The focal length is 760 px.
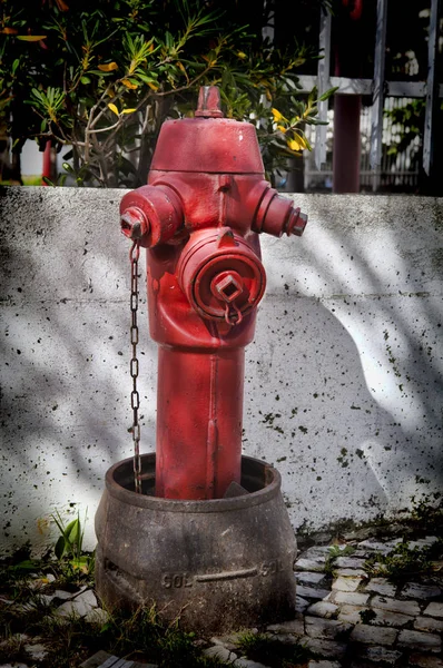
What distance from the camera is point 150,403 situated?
3.58m

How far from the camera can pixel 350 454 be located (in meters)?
3.86

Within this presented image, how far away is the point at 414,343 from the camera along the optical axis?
156 inches

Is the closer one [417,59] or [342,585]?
[342,585]

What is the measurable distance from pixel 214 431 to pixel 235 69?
179cm

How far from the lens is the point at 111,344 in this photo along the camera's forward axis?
3486 millimetres

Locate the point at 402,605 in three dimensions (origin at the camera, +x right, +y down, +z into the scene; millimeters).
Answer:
(749, 1122, 3164)

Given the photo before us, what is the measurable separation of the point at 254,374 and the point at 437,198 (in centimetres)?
133

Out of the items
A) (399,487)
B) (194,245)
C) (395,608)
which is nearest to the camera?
(194,245)

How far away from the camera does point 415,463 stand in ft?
13.2

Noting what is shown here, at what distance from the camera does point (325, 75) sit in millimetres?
4270

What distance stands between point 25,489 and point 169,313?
1214 mm

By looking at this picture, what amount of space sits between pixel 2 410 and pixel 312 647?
1.63 m

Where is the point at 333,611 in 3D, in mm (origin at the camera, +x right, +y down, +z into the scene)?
(455, 1130, 3111)

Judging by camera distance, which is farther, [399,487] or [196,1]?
[399,487]

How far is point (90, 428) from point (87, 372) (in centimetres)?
26

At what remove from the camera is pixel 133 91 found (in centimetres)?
365

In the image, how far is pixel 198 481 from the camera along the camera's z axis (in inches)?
114

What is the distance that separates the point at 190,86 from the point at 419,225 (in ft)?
4.42

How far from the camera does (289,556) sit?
2916 mm

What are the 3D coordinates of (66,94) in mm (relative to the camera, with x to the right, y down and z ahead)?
(-711, -1098, 3500)

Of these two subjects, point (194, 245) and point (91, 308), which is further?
point (91, 308)

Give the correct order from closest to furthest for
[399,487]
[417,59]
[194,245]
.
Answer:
[194,245] < [399,487] < [417,59]
